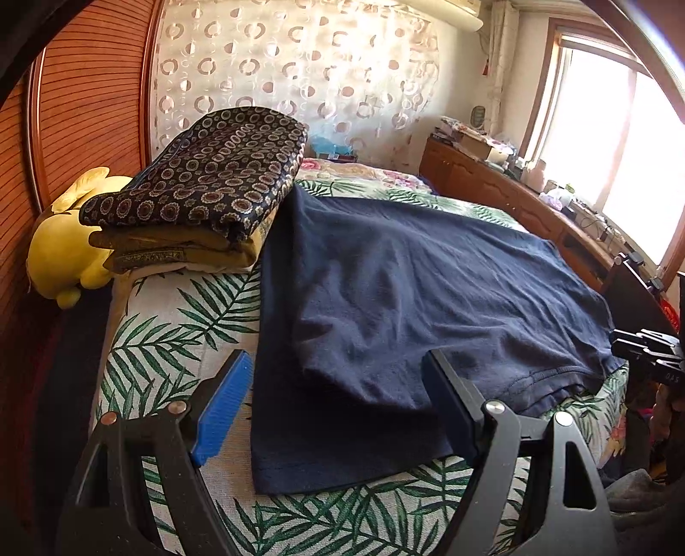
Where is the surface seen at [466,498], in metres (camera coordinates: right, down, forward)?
(0.030, 0.049, 0.042)

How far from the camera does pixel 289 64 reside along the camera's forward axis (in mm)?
1373

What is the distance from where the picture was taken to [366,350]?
0.163m

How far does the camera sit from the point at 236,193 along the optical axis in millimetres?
173

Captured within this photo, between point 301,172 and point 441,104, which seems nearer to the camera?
point 301,172

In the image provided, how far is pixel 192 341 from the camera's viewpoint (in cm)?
15.8

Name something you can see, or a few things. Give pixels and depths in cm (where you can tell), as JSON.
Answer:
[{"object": "yellow plush toy", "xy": [64, 252]}, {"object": "bed", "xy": [171, 325], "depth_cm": 16.3}]

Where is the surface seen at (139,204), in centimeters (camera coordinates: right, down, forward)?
(-14.1, -6.1, 14.4)

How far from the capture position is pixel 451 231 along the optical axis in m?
0.358

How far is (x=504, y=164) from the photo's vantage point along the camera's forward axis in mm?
1476

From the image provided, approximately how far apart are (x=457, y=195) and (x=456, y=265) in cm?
181.7

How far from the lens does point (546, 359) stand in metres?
0.187

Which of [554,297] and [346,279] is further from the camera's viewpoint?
[554,297]

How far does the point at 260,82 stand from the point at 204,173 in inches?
73.27

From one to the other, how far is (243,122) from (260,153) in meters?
0.134

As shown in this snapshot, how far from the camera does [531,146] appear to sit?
138.1cm

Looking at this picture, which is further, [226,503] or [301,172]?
[301,172]

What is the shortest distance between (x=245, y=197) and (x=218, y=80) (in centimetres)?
199.2
